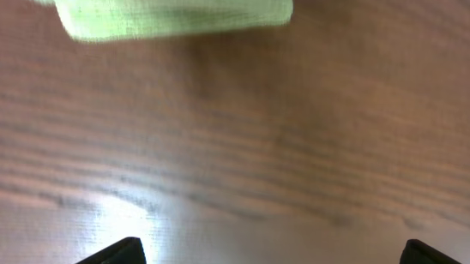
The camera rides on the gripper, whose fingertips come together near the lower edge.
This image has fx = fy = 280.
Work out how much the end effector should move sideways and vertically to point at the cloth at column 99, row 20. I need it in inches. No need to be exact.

Left: 4 in, then up: 3 in.

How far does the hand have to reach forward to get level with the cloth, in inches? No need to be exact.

5 in.

